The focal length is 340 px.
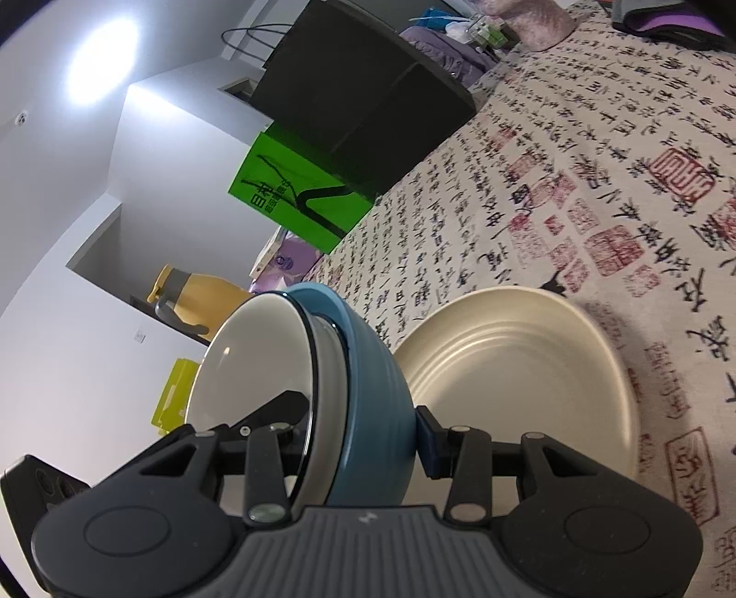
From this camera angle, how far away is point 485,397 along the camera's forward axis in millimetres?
222

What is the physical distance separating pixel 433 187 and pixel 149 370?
9.628 feet

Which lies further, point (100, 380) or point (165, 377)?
point (165, 377)

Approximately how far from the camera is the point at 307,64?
44.1 cm

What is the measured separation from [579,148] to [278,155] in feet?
1.809

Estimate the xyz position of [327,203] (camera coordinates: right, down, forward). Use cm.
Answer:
(-8.7, -26.9, 68.0)

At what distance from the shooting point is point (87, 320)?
2.280 metres

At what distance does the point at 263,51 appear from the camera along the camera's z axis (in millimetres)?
3485

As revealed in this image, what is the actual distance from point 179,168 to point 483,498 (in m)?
3.622

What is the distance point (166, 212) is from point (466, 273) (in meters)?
3.797

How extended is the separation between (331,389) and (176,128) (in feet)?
11.299

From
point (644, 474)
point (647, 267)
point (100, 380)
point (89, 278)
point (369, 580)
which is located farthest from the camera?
point (89, 278)

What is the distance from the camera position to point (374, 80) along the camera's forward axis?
45.2cm

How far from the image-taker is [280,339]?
0.171 m

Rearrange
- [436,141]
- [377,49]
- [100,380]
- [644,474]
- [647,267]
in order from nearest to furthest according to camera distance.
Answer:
[644,474] → [647,267] → [377,49] → [436,141] → [100,380]

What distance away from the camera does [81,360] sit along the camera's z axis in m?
2.116

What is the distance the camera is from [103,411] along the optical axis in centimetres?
208.9

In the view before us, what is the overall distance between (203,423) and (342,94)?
55.8 centimetres

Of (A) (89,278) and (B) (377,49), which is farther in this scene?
(A) (89,278)

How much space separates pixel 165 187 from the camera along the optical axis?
9.336ft

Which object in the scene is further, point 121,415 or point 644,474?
point 121,415

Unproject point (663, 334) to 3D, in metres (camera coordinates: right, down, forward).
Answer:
(0.161, 0.001, 0.135)

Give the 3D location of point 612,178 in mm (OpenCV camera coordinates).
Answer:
(194, -123, 200)
